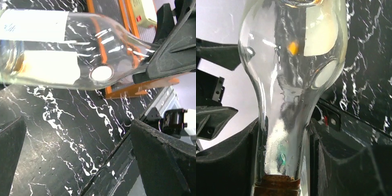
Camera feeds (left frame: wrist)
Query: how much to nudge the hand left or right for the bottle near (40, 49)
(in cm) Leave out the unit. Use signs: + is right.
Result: -3.6
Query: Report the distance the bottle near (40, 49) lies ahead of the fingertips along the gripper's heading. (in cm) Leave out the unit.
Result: 6.8
